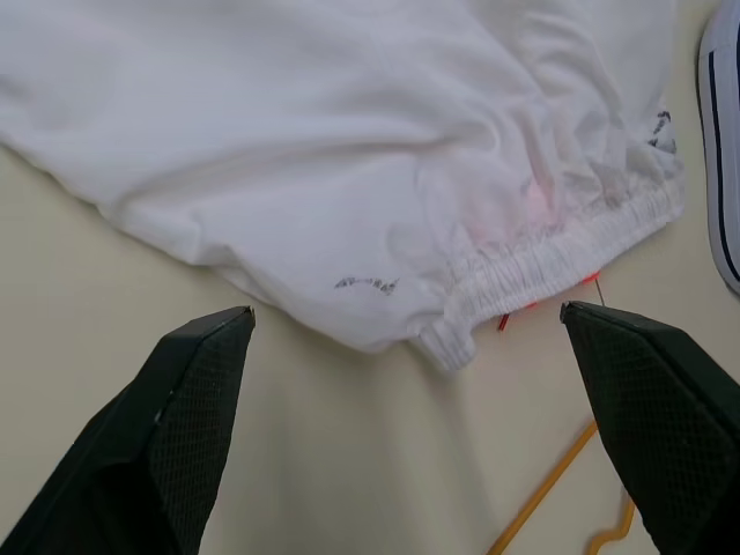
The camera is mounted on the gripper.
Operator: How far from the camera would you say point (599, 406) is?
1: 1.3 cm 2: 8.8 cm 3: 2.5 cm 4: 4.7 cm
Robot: 2
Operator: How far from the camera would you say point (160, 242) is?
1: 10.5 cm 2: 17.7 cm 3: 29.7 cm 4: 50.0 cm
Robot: 2
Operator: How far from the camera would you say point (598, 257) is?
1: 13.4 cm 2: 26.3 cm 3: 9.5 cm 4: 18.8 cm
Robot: 2
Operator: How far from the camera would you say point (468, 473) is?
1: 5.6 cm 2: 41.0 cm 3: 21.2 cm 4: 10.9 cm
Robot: 3
